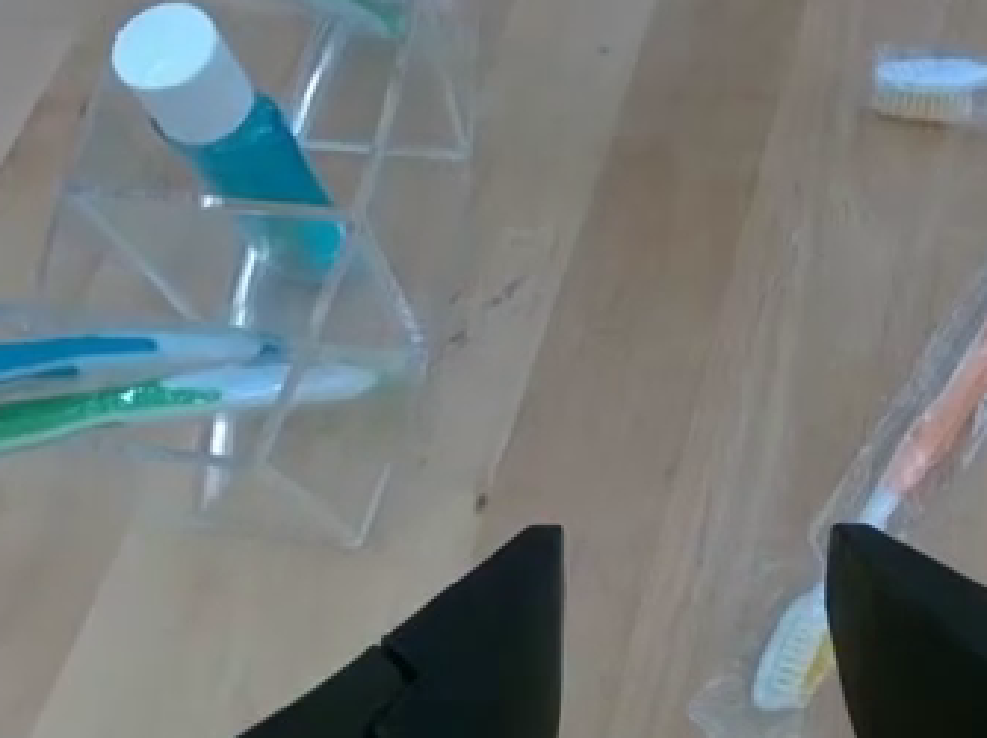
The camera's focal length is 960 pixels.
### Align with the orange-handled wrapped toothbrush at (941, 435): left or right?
right

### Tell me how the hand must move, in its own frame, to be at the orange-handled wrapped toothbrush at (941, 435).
right 8.2 cm / down 4.5 cm / forward 14.5 cm

